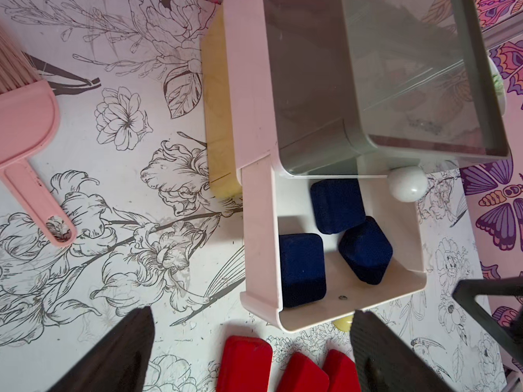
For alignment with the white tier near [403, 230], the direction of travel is right.
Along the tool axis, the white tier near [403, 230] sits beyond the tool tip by 0.17 m.
